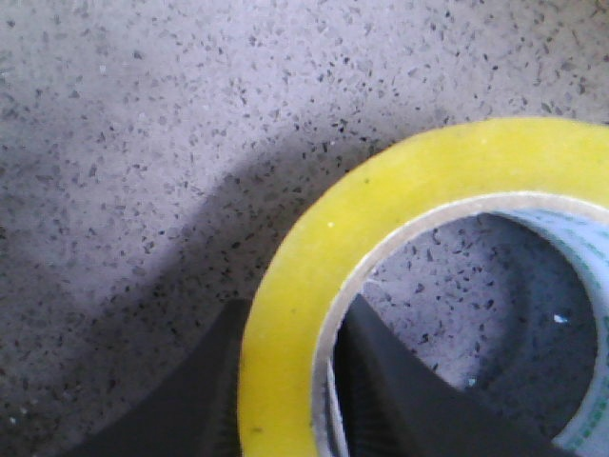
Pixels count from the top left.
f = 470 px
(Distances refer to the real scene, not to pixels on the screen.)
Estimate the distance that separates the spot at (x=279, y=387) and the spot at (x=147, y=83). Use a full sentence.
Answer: In the real scene, the spot at (x=279, y=387) and the spot at (x=147, y=83) are separated by 8.7 cm, point to point.
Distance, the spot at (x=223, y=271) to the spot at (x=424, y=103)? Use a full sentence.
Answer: The Euclidean distance from the spot at (x=223, y=271) to the spot at (x=424, y=103) measures 7.1 cm.
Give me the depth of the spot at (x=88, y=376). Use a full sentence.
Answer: Seen from the camera, the spot at (x=88, y=376) lies at a depth of 12.9 cm.
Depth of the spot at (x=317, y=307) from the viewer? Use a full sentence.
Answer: The picture puts the spot at (x=317, y=307) at a depth of 8.6 cm.
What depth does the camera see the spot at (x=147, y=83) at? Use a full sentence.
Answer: The camera sees the spot at (x=147, y=83) at a depth of 12.7 cm.
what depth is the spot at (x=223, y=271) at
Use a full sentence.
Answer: The spot at (x=223, y=271) has a depth from the camera of 12.7 cm.
